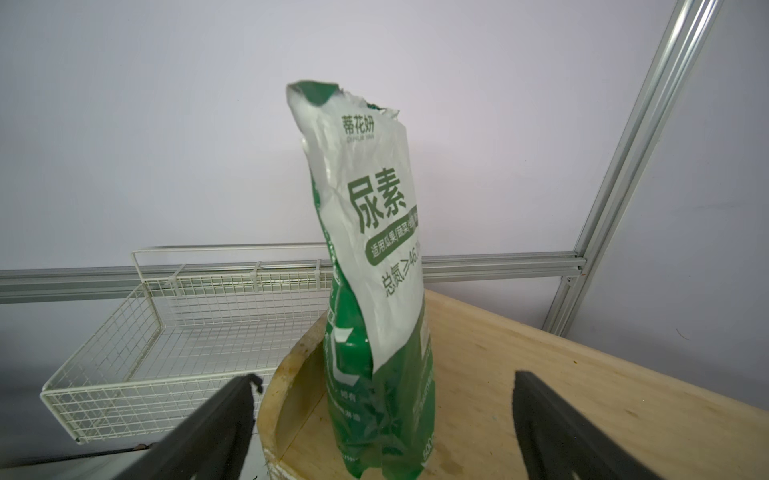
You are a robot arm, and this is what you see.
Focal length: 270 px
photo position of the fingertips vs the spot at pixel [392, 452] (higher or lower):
higher
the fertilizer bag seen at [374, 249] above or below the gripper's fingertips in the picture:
above
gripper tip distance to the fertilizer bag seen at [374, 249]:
5.0 cm
